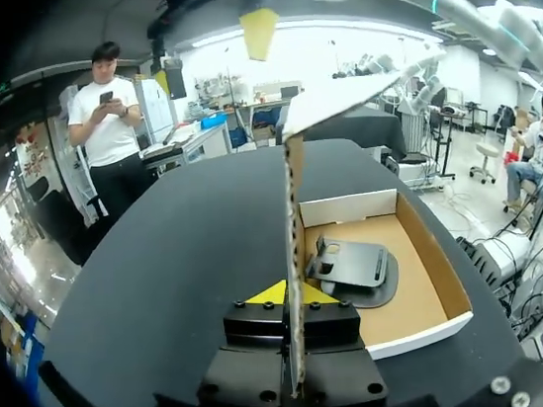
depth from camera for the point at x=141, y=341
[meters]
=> 0.172
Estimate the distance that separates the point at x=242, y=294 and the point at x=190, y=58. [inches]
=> 203.9
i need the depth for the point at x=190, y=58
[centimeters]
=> 364.5
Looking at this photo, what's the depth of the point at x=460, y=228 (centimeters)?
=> 106.5
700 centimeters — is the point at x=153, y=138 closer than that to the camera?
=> Yes.
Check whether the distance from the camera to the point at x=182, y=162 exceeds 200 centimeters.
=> No.
